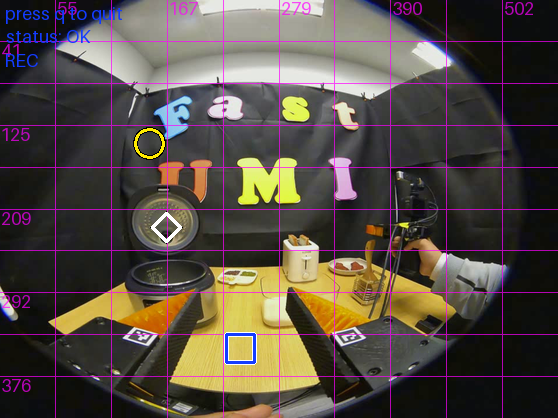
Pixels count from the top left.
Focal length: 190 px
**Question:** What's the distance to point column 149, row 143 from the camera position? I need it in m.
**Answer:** Approx. 0.818 metres

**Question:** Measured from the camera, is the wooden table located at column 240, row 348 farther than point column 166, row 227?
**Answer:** No

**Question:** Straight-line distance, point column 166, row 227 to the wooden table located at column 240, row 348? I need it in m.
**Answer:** Approx. 0.436 metres

